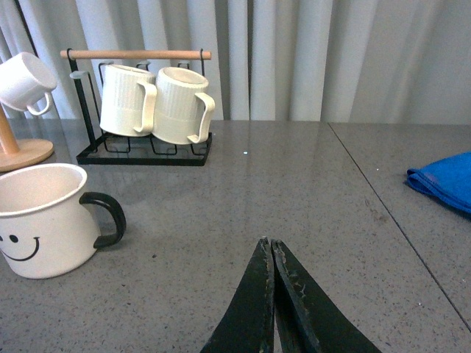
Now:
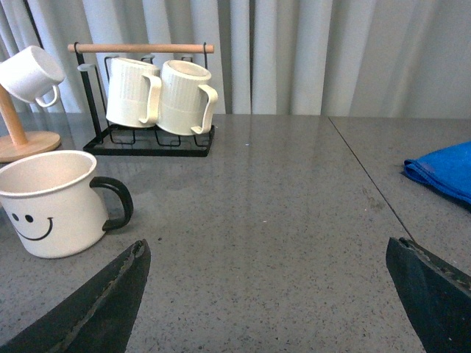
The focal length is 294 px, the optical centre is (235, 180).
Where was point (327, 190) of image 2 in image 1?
[328, 201]
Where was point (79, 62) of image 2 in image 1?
[72, 69]
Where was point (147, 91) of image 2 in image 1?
[142, 99]
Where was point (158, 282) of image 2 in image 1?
[152, 305]
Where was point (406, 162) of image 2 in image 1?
[409, 171]
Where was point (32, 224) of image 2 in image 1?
[17, 244]
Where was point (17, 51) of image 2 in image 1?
[9, 56]
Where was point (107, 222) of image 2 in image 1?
[99, 239]
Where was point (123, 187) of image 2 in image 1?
[115, 203]
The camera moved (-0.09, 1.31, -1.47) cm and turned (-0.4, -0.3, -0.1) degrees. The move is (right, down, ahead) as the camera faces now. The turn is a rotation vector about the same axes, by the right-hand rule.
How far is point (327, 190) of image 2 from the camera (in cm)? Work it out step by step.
Match in image 1: (328, 201)
Lens distortion: small
With the camera's turn undone = (328, 201) rotated by (0.4, 0.3, 0.1) degrees = (330, 199)
Shift in y = 199 - 190 = 9 px, too small to triangulate
Depth by eye ≈ 43.0 cm
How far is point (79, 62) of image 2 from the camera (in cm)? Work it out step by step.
Match in image 1: (72, 69)
Lens distortion: small
With the camera's turn undone = (72, 69) rotated by (0.4, 0.3, 0.1) degrees = (74, 67)
Shift in x = 74 - 79 = -5 px, too small to triangulate
Depth by eye ≈ 50.1 cm
